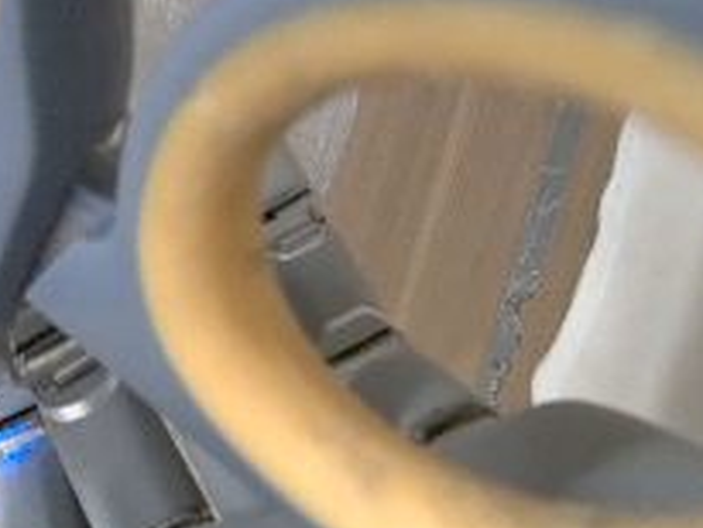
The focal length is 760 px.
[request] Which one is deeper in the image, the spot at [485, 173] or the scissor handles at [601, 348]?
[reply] spot at [485, 173]
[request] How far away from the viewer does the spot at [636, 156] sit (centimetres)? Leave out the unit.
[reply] 27.8
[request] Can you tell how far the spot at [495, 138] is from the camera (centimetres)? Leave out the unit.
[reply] 39.0
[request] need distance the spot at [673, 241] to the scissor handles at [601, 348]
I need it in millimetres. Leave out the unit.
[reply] 32
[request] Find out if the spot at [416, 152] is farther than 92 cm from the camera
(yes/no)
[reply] No.
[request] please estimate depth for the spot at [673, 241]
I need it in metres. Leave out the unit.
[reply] 0.254
